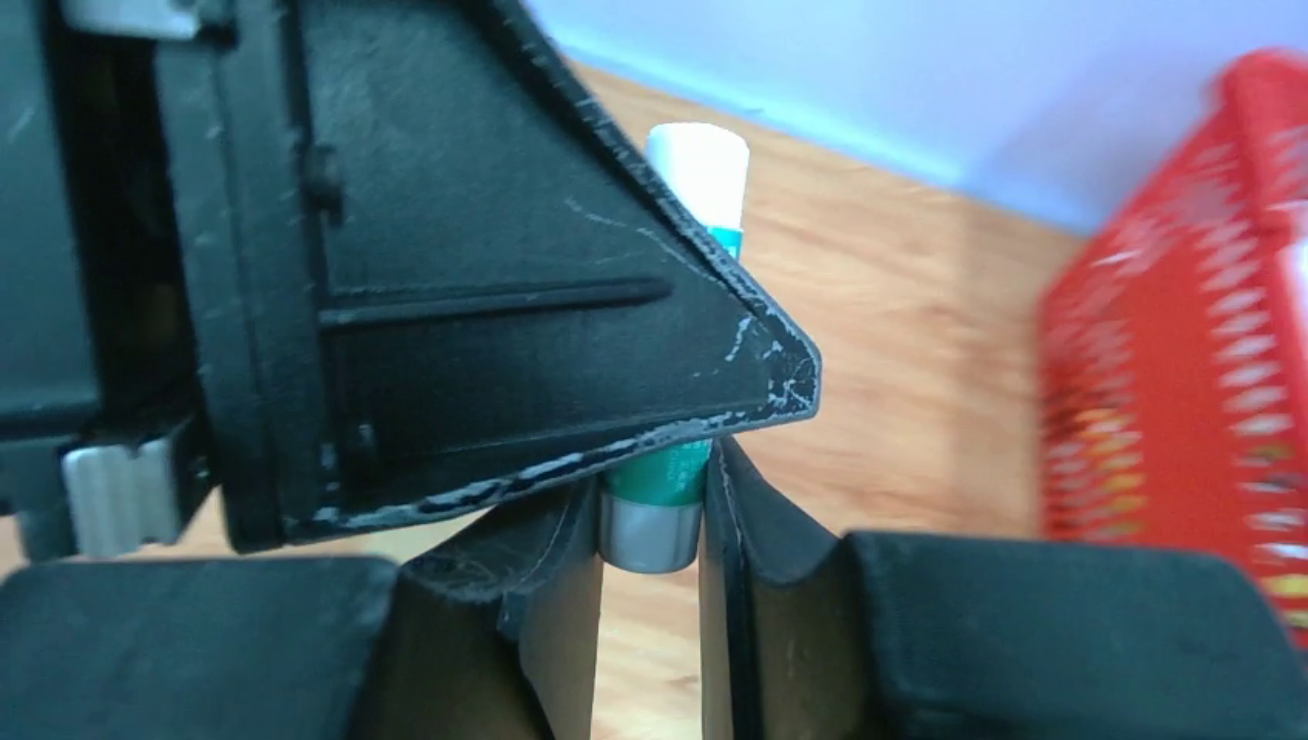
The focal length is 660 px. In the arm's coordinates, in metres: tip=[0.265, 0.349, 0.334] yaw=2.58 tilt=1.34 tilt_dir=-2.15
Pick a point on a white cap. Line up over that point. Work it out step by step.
White cap: at (696, 153)
Where the gripper would land: (620, 446)
Offset right in the image ≈ 0.011 m
Offset up in the image ≈ 0.027 m
Image right, in the arm's axes = (cos(yaw), sin(yaw)) = (cos(2.58), sin(2.58)) = (-0.846, 0.533)
Image up, in the arm's axes = (-sin(yaw), cos(yaw)) = (-0.533, -0.846)
Move = offset right · image right + offset up · image up = 0.011 · (-0.846, 0.533) + 0.027 · (-0.533, -0.846) = (-0.024, -0.017) m
Goal = tip + move = (0.265, 0.349) + (-0.024, -0.017) = (0.241, 0.332) m
Distance to move = √((-0.024)² + (-0.017)²) = 0.029 m
Lined up before the move (within 0.02 m)? 0.029 ≥ 0.02, so no
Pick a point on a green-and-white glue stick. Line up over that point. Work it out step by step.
Green-and-white glue stick: at (651, 509)
Where the gripper would land: (620, 446)
Offset right in the image ≈ 0.005 m
Offset up in the image ≈ -0.022 m
Image right, in the arm's axes = (cos(yaw), sin(yaw)) = (cos(2.58), sin(2.58)) = (-0.846, 0.533)
Image up, in the arm's axes = (-sin(yaw), cos(yaw)) = (-0.533, -0.846)
Move = offset right · image right + offset up · image up = 0.005 · (-0.846, 0.533) + (-0.022) · (-0.533, -0.846) = (0.007, 0.021) m
Goal = tip + move = (0.265, 0.349) + (0.007, 0.021) = (0.272, 0.370) m
Distance to move = √(0.007² + 0.021²) = 0.022 m
Lined up before the move (within 0.02 m)? 0.022 ≥ 0.02, so no
